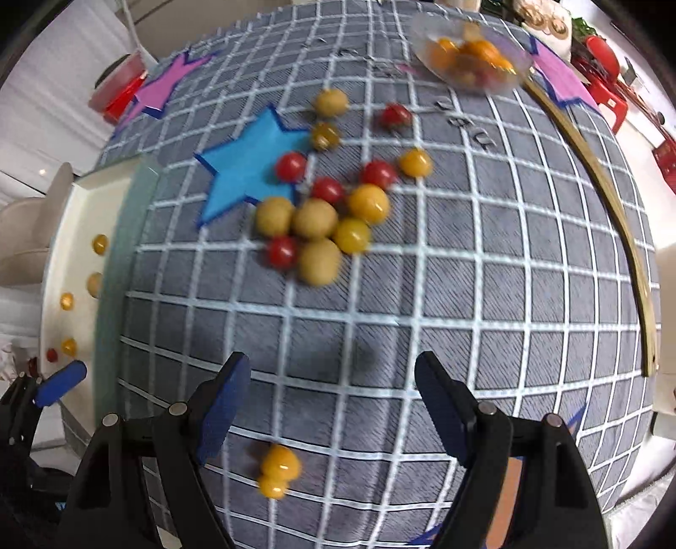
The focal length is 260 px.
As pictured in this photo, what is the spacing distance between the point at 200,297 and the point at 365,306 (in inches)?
4.61

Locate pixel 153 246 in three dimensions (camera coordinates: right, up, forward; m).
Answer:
(-0.158, 0.037, 0.188)

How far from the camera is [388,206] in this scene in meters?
0.144

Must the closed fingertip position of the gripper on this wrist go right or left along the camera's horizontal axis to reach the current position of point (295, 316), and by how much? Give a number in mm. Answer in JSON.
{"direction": "left", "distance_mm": 23}

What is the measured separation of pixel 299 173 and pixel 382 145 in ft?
0.216

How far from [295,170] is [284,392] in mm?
145

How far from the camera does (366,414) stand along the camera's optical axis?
14.0 centimetres

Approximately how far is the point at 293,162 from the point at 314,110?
0.059 meters

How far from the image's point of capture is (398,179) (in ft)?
0.532

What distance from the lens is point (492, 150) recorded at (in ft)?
0.506

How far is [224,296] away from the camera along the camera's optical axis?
0.551 ft

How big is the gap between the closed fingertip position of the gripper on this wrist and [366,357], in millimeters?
26

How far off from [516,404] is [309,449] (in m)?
0.139

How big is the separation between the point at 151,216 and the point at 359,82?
23.2cm

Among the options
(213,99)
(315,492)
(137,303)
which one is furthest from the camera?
(213,99)

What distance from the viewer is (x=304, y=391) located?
0.149 metres

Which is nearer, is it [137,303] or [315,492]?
[315,492]

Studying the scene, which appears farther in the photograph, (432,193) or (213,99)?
(213,99)

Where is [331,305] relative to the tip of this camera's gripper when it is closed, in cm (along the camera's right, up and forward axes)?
(-0.2, 2.6, 2.7)

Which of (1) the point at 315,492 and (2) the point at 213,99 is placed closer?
(1) the point at 315,492

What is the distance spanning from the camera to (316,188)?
0.503 ft

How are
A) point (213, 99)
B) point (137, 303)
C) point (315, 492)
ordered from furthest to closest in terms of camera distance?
1. point (213, 99)
2. point (137, 303)
3. point (315, 492)

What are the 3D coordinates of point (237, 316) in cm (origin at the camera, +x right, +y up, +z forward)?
(-6.3, -1.9, 16.4)

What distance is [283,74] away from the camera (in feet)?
0.663

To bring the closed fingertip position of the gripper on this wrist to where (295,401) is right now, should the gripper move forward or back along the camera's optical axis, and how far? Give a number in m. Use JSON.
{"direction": "forward", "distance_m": 0.020}

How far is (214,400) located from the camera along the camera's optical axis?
0.245 ft

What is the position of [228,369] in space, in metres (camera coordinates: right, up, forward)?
(-0.041, -0.032, 0.094)
